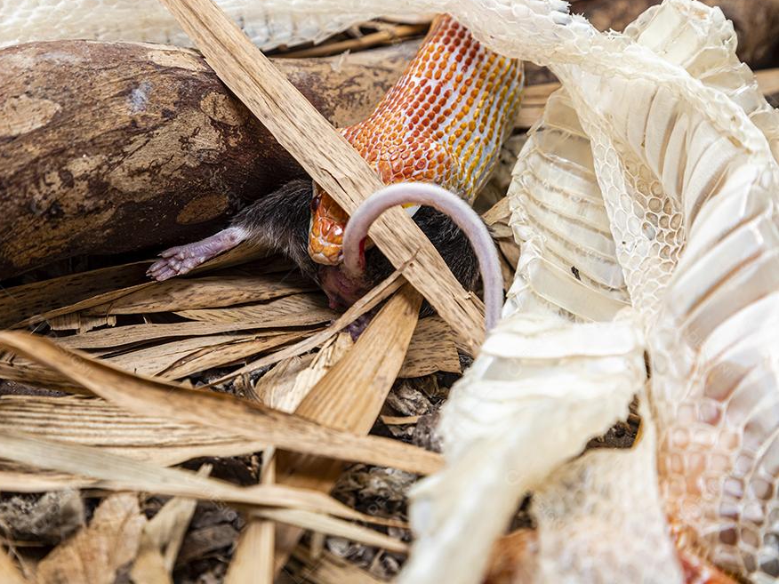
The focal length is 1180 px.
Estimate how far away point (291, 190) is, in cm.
21.9
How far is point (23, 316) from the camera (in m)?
0.212
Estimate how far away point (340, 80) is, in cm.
23.7
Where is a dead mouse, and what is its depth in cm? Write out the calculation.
Position in the image: (347, 278)
Edge pixels: (163, 252), (491, 241)
Size in the image = √((491 - 163)² + (252 - 241)²) = 328 px
Real size ≈ 6.0 cm
Depth = focal length · real size / size in the image = 1180 · 6.0 / 328 = 21.6 cm
